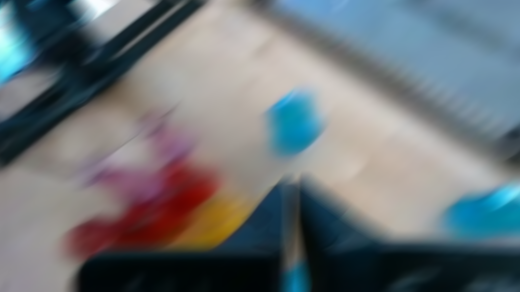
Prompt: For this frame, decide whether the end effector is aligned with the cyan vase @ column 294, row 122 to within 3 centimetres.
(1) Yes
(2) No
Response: 2

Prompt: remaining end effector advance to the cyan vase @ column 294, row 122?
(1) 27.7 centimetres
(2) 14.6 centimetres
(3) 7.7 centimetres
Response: 1

